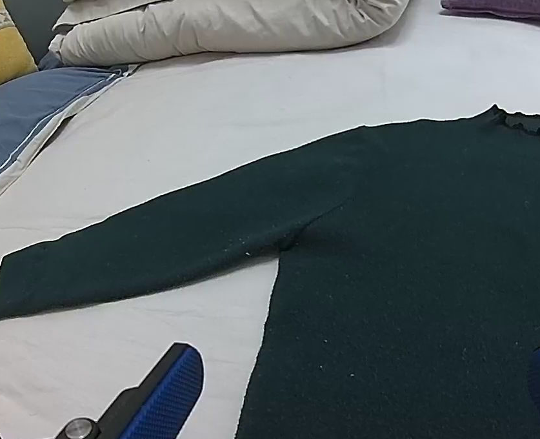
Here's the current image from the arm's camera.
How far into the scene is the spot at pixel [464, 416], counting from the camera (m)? 0.168
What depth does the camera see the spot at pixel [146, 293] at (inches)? 12.9
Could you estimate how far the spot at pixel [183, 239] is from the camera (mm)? 346
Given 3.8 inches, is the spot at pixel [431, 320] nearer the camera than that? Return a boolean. False
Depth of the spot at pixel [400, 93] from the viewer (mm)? 480
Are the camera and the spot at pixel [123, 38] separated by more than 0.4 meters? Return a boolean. True
